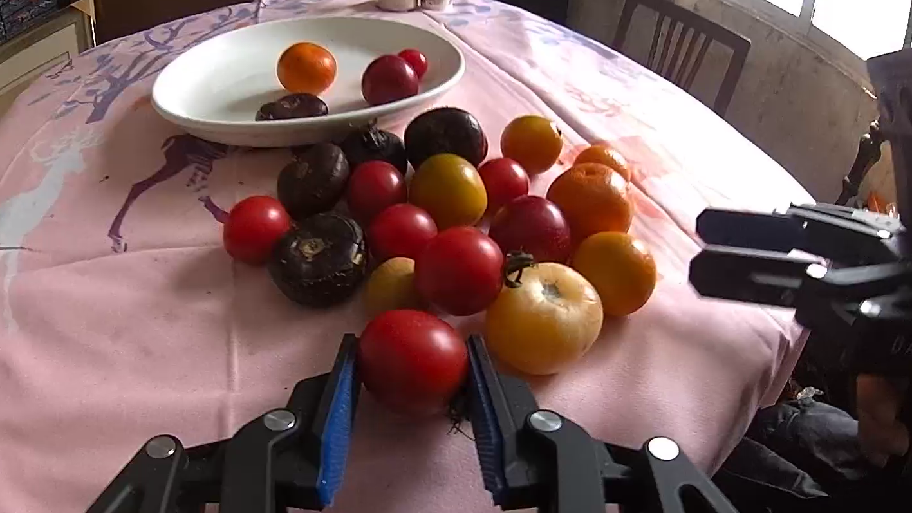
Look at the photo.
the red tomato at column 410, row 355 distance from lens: 10 cm.
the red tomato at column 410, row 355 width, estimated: 3 cm.
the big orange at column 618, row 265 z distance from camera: 14 cm.
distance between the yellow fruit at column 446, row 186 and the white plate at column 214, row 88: 25 cm.
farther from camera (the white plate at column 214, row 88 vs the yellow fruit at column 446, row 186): The white plate.
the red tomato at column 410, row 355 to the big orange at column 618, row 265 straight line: 9 cm.
